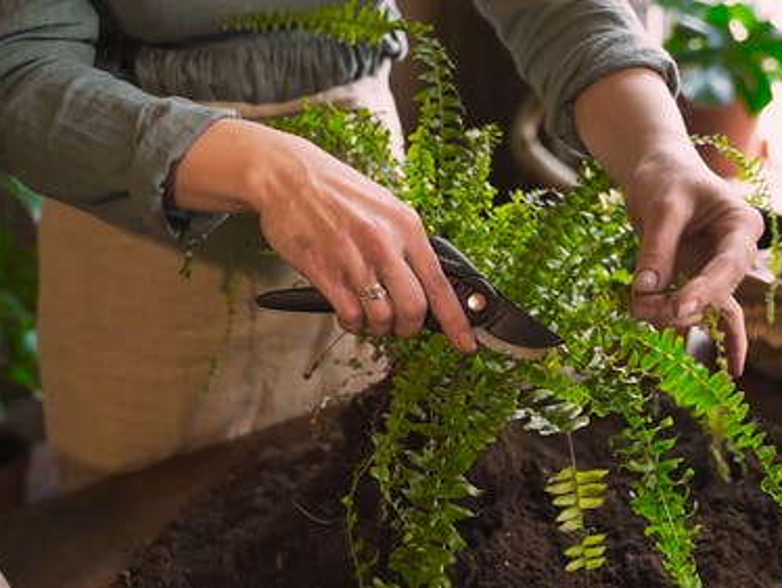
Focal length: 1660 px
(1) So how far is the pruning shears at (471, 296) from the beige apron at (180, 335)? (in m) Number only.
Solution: 0.42
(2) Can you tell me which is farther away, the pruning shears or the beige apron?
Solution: beige apron
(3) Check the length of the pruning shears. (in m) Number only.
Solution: 0.17
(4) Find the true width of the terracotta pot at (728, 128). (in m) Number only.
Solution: 0.11
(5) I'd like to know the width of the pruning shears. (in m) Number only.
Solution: 0.05
